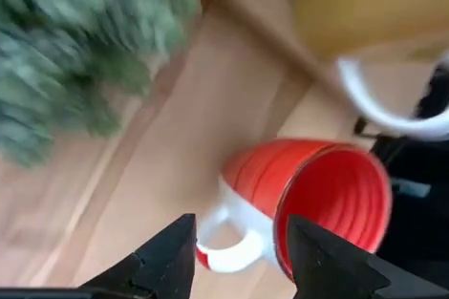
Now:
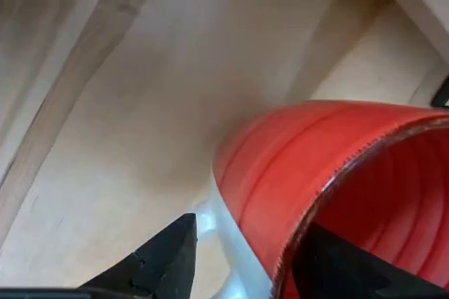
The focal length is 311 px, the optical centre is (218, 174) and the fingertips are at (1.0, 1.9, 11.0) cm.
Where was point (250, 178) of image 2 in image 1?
[252, 184]
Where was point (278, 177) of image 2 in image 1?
[268, 183]
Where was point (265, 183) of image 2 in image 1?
[260, 187]
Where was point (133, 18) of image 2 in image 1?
[167, 98]
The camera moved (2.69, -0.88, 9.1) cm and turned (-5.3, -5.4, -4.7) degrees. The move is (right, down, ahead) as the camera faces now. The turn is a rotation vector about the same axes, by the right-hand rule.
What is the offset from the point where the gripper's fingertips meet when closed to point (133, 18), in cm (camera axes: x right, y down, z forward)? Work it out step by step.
In image 1: (167, 98)
Lens distortion: small
Without the rotation = (167, 98) rotated by (5.3, 5.4, 4.7) degrees = (203, 65)
Disparity in x = 203 - 133 = 70 px
Pixels from centre = 203 - 218 = -15 px
Depth = (focal length × move right - pixels from centre × move ahead) / disparity = (311 × 2.69 - (-15) × 9.1) / 70 = (836.59 - (-136.5)) / 70 = 973.09 / 70 = 13.9 cm
Right of the camera = (x - centre x) × depth / focal length = (133 - 218) × 13.9 / 311 = -3.8 cm
Down from the camera = (y - centre y) × depth / focal length = (18 - 174) × 13.9 / 311 = -7.0 cm
Offset = (right, down, depth) - fingertips = (-3.8, -7.0, 13.9) - (1.0, 1.9, 11.0) = (-4.8, -8.9, 2.9) cm
Would closing now pinch that exact spot? no
